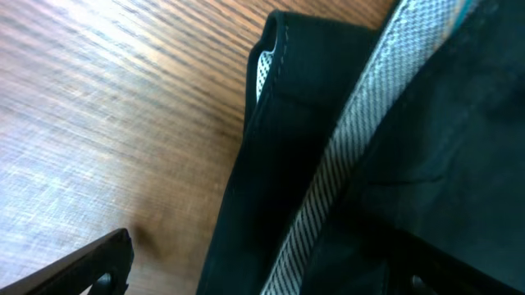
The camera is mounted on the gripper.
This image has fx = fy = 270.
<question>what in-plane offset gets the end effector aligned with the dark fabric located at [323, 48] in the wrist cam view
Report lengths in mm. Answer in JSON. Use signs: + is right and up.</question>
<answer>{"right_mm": 20, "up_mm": 63}</answer>
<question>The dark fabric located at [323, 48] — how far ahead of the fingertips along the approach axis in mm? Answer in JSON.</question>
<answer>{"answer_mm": 19}</answer>
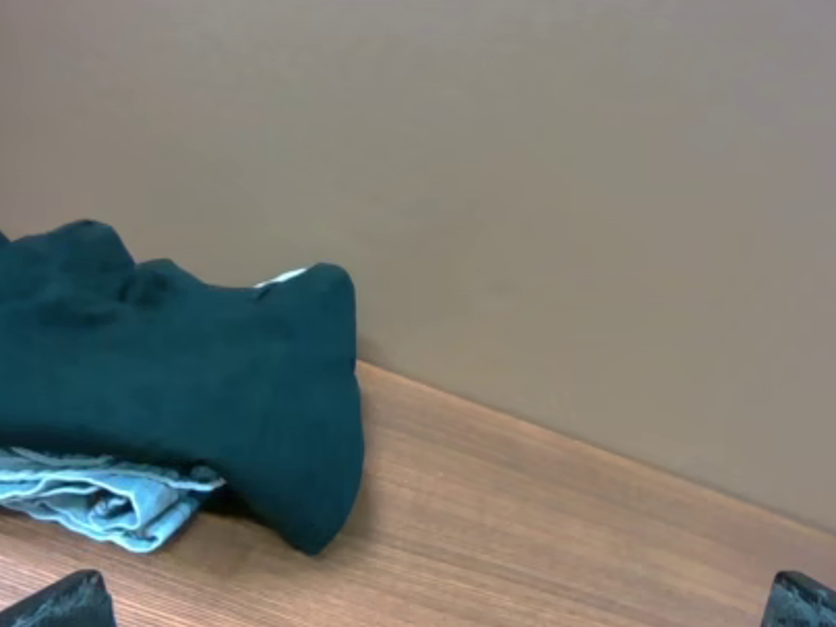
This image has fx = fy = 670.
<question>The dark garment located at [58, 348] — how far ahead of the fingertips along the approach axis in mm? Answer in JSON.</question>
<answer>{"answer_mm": 273}</answer>
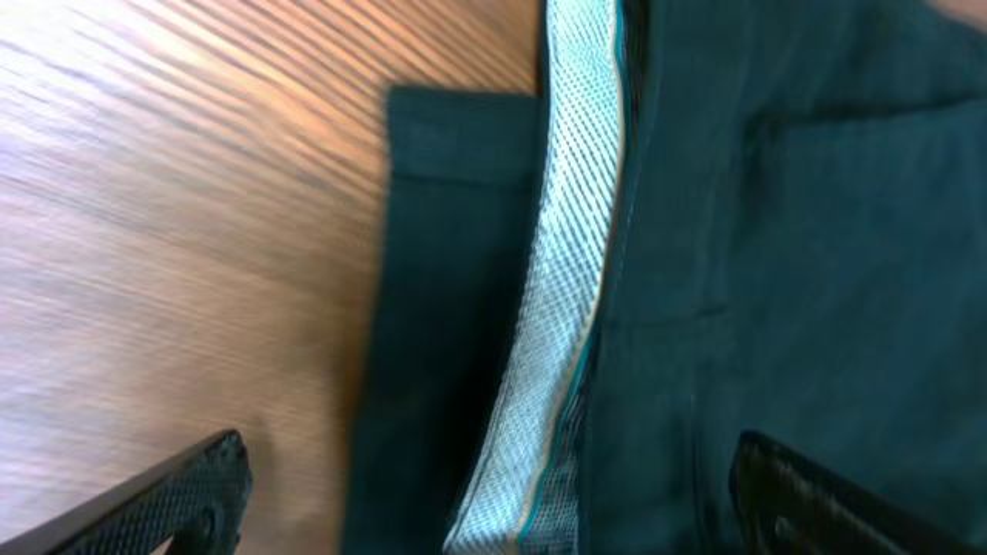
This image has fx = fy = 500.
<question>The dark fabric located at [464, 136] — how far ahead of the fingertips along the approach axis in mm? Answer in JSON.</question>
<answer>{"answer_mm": 52}</answer>
